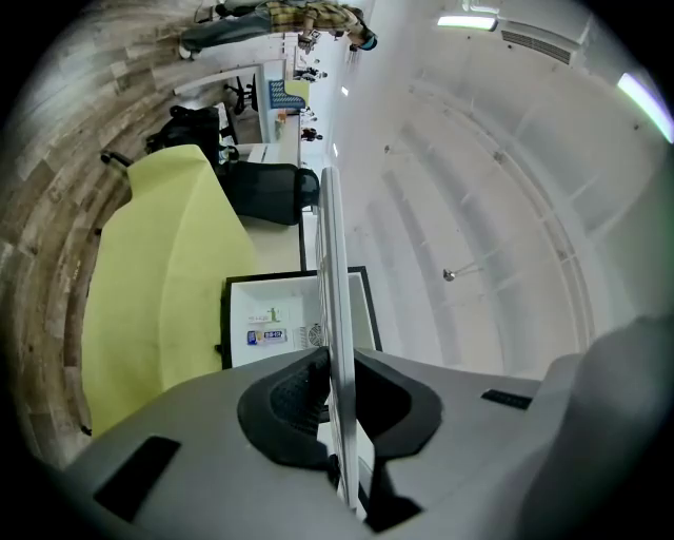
Operator: how much behind the high white ceiling seen at (475, 210) is the point at (462, 258)
Give it in m. No need to be exact. Leave out the unit.
Robot: 0.2
Operator: Distance of the point at (219, 248) from the lens (m)? No need to be exact. Leave out the unit.
Robot: 0.5
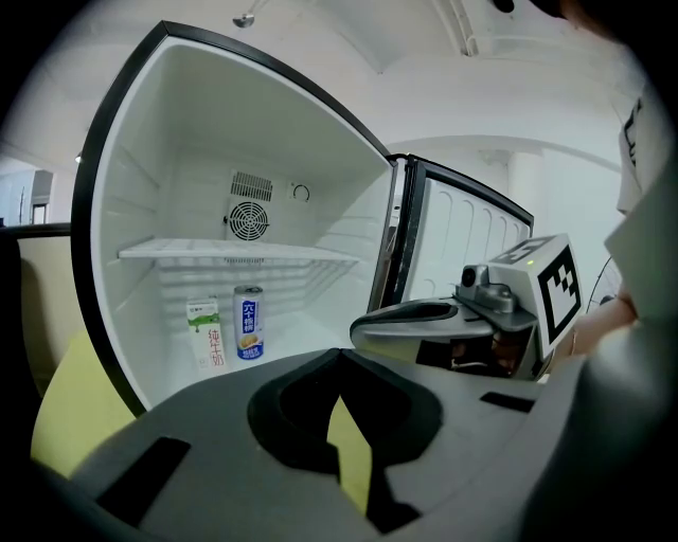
Operator: Distance of the milk carton seen at (204, 332) from the lens (m)? No need to be exact. Leave out the unit.
Robot: 0.2
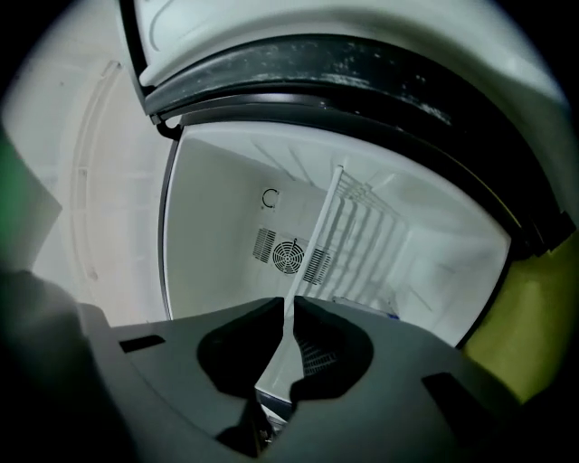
Operator: Distance of the shelf seen at (358, 237) from the lens (m)? No need to be exact. Leave out the unit.
Robot: 0.3
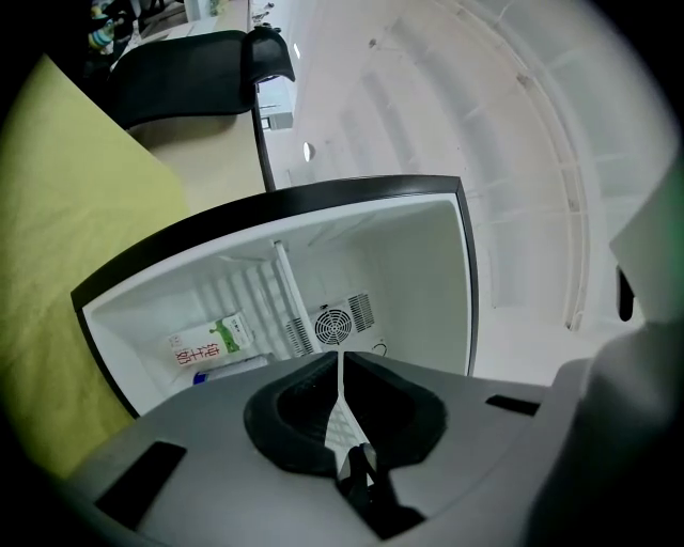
Operator: Distance of the round fan grille seen at (332, 323) from the lens (m)? No need to be exact. Leave out the unit.
Robot: 0.3
